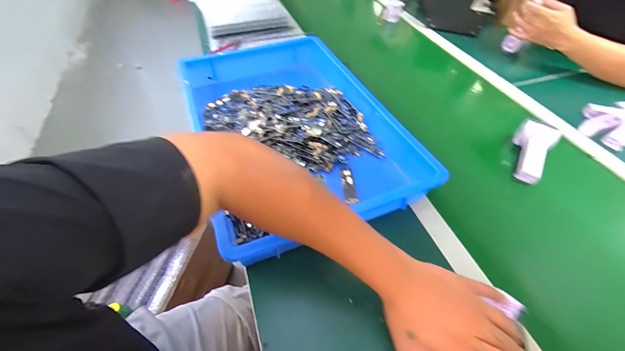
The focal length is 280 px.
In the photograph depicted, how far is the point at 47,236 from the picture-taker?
177 millimetres

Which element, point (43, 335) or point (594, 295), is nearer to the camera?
point (43, 335)

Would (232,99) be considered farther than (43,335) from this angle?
Yes

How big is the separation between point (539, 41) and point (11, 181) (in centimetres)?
113.4

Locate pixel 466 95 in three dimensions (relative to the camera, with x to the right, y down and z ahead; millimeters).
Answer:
(616, -320, 1107)

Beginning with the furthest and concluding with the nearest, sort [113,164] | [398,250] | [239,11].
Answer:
[239,11], [398,250], [113,164]

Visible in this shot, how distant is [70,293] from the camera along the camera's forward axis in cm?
18.6

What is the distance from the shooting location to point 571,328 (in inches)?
31.79

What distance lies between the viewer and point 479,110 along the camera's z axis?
42.58 inches

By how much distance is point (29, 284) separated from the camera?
16.7 cm

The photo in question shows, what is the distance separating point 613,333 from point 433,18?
42.30 inches

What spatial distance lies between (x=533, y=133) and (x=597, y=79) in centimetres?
43.0

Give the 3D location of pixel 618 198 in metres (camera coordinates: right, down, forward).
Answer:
(0.869, 0.065, 0.786)

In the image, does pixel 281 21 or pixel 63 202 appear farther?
pixel 281 21

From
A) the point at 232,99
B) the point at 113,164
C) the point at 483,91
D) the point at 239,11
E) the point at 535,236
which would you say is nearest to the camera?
the point at 113,164

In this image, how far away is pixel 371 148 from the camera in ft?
1.874

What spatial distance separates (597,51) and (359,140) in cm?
71.9

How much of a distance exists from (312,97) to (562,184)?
2.866ft

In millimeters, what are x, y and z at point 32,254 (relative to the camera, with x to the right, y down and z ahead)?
(-172, 48, 170)

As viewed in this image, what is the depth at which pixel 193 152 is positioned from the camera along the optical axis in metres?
0.276

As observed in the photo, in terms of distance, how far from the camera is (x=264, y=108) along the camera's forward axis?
0.618m

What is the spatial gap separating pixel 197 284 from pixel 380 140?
2.366 ft

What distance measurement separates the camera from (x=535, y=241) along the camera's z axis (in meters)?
0.944
